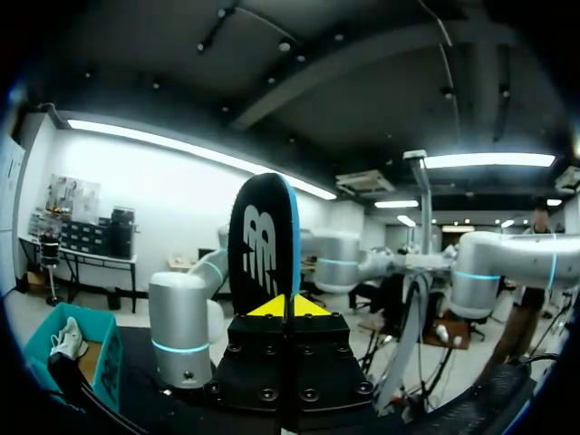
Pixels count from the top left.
<question>Give me the depth of the surface at column 341, row 220.</question>
<answer>5.15 m.</answer>
<question>Give me the depth of the surface at column 401, row 159.</question>
<answer>3.51 m.</answer>
<question>Give me the depth of the surface at column 322, row 248.</question>
<answer>0.53 m.</answer>
<question>Give me the depth of the surface at column 434, row 256.</question>
<answer>0.65 m.</answer>
<question>Give me the depth of the surface at column 137, row 214.</question>
<answer>2.24 m.</answer>
